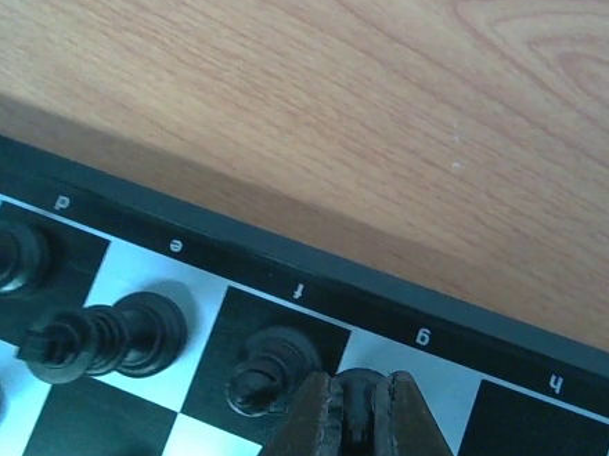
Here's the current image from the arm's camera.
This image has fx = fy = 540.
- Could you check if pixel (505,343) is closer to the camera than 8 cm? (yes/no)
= no
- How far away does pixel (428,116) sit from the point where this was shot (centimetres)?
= 14.8
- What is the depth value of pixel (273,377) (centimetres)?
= 9.9
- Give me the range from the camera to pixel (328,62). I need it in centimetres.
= 15.4
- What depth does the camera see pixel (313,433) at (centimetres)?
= 6.7
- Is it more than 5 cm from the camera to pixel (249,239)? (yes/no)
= yes
